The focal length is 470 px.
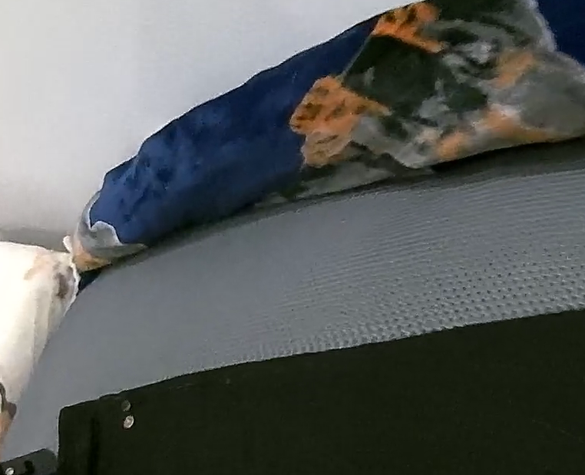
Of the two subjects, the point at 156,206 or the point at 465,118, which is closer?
the point at 465,118

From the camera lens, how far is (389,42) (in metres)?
0.306

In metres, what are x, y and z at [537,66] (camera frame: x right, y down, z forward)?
(0.138, -0.114, 0.250)

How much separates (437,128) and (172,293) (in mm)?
266

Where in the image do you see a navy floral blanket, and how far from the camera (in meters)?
[569,73], 0.238 meters

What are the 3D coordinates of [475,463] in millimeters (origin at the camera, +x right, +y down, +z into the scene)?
(75, 93, 169)

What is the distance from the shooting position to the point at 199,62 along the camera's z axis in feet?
1.485

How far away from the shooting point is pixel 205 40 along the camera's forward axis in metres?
0.434

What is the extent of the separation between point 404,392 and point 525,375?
0.060 m

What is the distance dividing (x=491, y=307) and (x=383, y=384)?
7.0 centimetres

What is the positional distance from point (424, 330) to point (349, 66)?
0.195 metres

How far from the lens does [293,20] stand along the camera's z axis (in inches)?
15.38

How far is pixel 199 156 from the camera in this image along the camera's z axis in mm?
407

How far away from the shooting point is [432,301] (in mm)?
253

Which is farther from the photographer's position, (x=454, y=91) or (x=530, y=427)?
(x=454, y=91)

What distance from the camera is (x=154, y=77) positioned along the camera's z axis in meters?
0.482

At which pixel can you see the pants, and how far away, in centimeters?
(530, 441), 16.3 centimeters

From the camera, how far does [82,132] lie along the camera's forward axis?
0.573m

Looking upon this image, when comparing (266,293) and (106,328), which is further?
(106,328)
